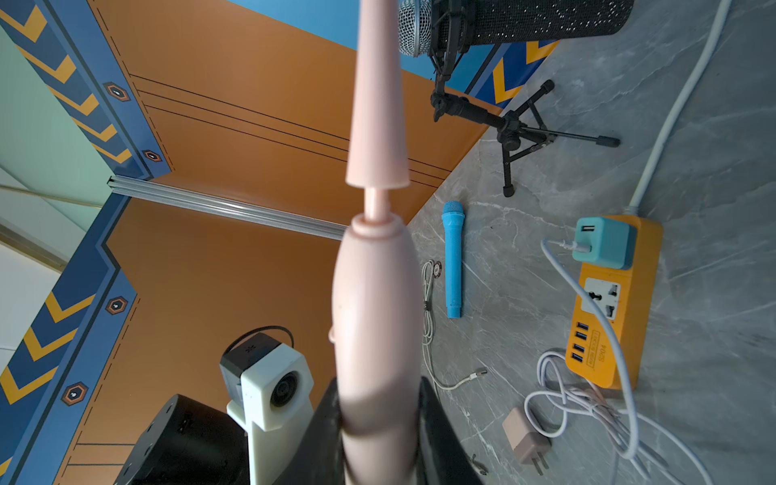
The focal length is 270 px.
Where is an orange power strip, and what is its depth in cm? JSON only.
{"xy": [635, 299], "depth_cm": 25.5}
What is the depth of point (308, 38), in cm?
48.0
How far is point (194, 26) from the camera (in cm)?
47.3
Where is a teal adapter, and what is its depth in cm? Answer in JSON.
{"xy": [603, 243], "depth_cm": 24.2}
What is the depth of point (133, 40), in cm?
49.5
